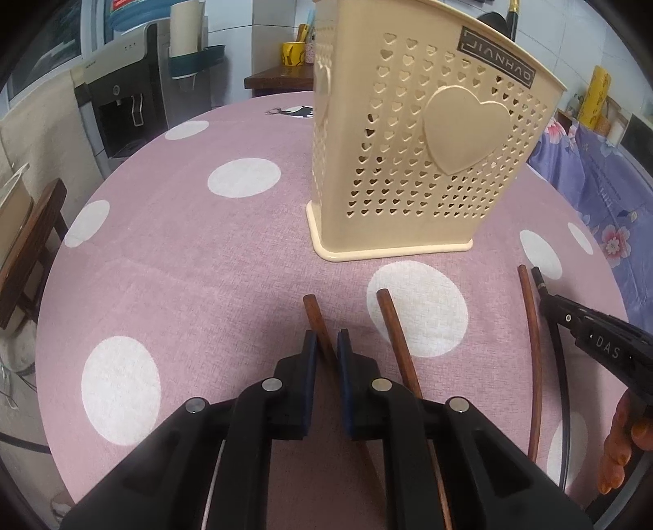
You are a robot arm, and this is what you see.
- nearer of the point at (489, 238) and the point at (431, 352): the point at (431, 352)
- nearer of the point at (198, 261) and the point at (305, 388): the point at (305, 388)
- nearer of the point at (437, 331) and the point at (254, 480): the point at (254, 480)
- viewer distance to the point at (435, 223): 6.0 inches
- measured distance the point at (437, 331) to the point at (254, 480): 5.2 inches
